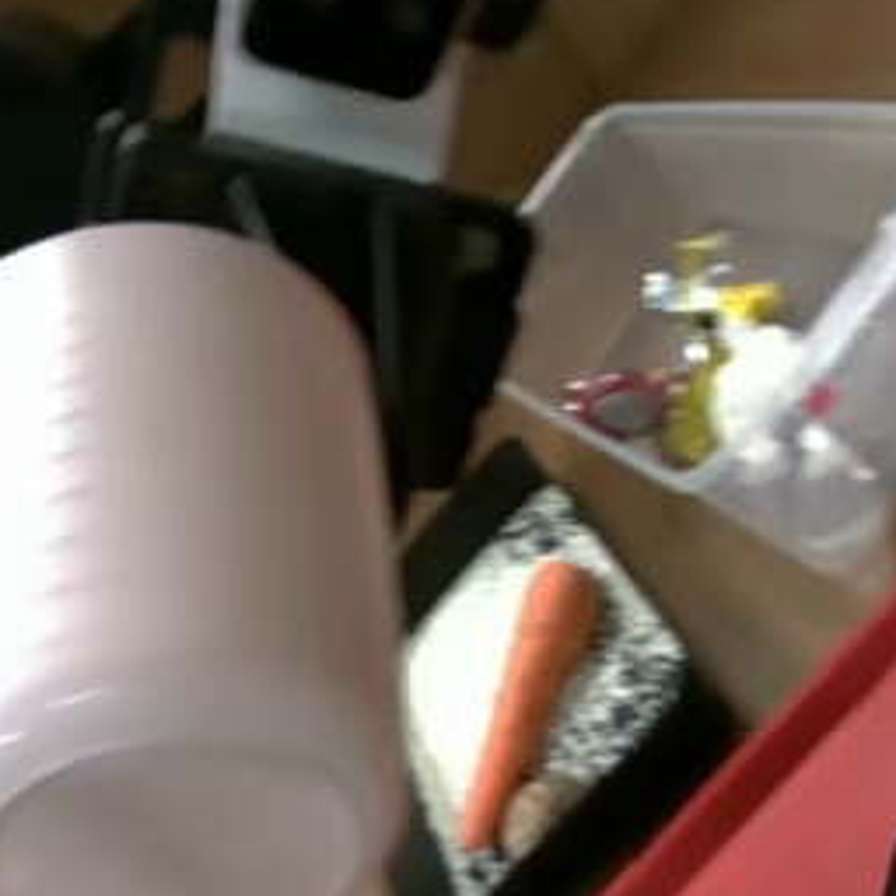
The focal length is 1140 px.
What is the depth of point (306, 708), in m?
0.12
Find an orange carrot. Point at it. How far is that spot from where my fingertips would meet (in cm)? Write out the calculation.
Where the fingertips would meet: at (396, 879), depth ≈ 9.5 cm
Orange carrot: at (561, 607), depth ≈ 57.4 cm
Ahead = object depth − fingertip depth = 57.4 − 9.5 = 47.9 cm
Right of the fingertips ≈ 8.3 cm
Down from the fingertips ≈ 3.8 cm
Straight-line distance = √(ahead² + right² + down²) = √(47.9² + 8.3² + 3.8²) = 48.8 cm
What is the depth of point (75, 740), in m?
0.11
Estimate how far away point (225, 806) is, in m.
0.12
